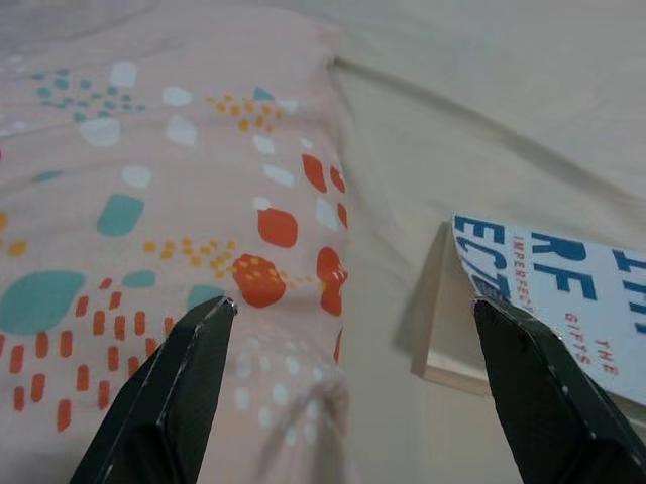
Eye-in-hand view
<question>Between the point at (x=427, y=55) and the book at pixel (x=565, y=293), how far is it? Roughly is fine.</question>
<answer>411 millimeters</answer>
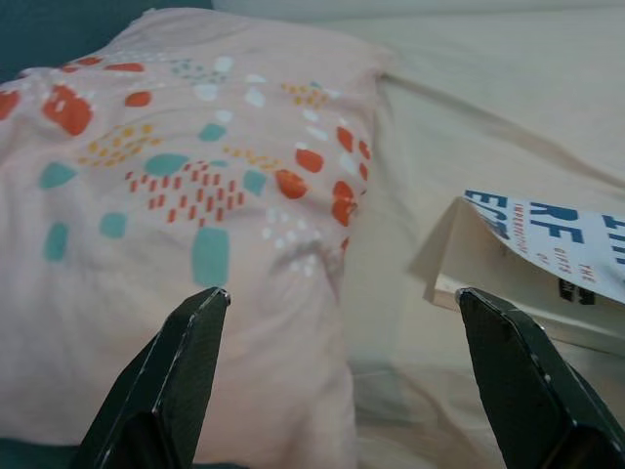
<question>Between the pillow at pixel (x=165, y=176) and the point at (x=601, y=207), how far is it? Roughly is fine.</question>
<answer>417 millimeters</answer>
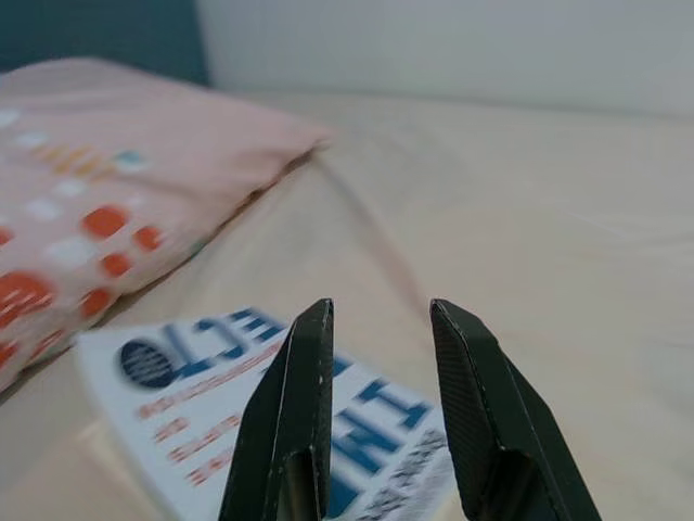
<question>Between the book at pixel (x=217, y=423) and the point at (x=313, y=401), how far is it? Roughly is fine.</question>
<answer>209 millimeters</answer>
